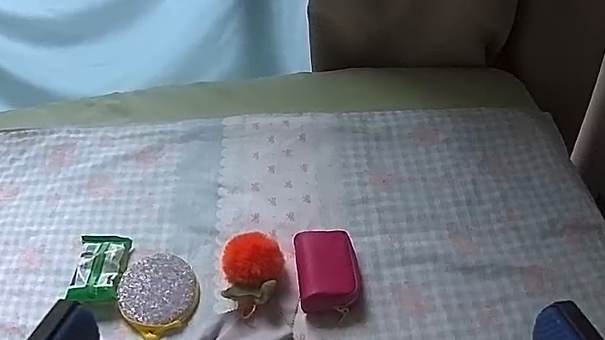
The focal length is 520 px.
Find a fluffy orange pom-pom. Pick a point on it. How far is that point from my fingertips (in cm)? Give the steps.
Where the fingertips would meet: at (317, 300), depth ≈ 12.9 cm
Fluffy orange pom-pom: at (253, 258), depth ≈ 57.8 cm
Ahead = object depth - fingertip depth = 57.8 - 12.9 = 44.9 cm
Right of the fingertips ≈ -6.9 cm
Down from the fingertips ≈ 7.9 cm
Straight-line distance = sqrt(ahead^2 + right^2 + down^2) = sqrt(44.9^2 + (-6.9)^2 + 7.9^2) = 46.1 cm
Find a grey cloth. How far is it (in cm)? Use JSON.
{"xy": [262, 334], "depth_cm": 55.9}
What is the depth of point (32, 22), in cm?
99.6
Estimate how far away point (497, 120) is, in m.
0.795
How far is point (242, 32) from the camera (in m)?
1.102
